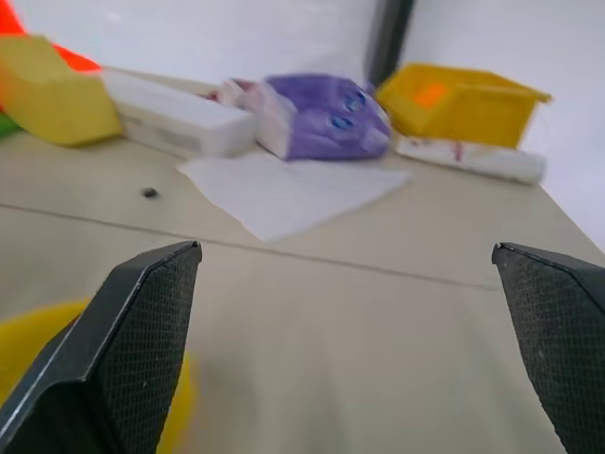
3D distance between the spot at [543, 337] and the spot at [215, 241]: 22 cm
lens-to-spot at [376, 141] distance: 47 cm
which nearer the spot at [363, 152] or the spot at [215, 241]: the spot at [215, 241]
